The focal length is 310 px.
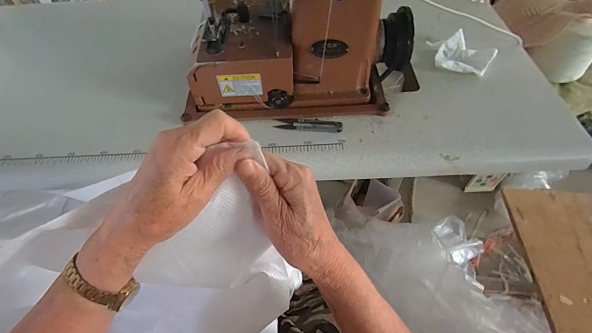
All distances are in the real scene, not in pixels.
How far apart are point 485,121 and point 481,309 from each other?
0.44 meters

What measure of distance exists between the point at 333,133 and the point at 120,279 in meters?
0.32

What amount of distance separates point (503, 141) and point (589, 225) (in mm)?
343

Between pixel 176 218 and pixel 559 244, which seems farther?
pixel 559 244

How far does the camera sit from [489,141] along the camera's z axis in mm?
455

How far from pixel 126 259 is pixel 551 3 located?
1.16 metres

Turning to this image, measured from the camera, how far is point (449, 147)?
1.481 feet

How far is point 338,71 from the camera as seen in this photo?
470 mm

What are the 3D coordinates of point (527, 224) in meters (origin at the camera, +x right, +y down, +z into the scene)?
(0.434, 0.109, 0.613)

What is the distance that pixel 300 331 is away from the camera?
51.9cm

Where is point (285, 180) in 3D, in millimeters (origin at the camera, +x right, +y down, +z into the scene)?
(-9, 11, 259)

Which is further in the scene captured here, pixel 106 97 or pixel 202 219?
pixel 106 97

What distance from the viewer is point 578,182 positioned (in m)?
1.45

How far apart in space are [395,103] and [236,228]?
340 millimetres

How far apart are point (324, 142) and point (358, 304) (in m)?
0.24

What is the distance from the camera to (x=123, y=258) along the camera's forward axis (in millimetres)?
236

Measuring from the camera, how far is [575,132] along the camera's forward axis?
456 millimetres

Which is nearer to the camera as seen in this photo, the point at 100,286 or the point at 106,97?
the point at 100,286

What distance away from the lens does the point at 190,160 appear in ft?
0.74

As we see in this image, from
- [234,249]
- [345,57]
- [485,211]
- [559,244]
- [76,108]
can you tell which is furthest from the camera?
[485,211]

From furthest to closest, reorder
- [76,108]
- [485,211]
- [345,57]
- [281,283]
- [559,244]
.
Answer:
[485,211] > [76,108] > [559,244] > [345,57] > [281,283]

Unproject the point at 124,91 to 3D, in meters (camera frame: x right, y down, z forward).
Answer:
(-0.548, -0.240, 0.974)

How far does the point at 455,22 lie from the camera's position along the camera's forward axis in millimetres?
630
